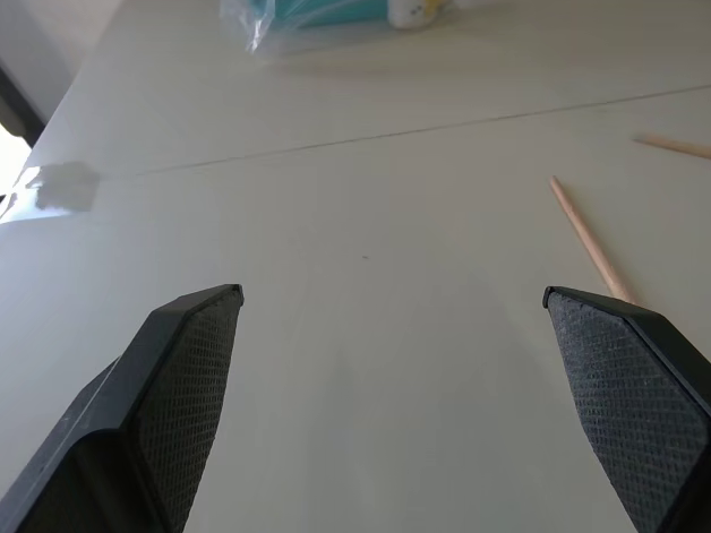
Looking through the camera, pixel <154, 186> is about 316 mm away.
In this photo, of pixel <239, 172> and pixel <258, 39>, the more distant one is pixel <258, 39>.
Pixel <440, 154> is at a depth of 294 mm.
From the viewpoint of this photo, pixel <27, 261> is 282 mm away.
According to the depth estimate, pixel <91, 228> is 296 mm from the camera.
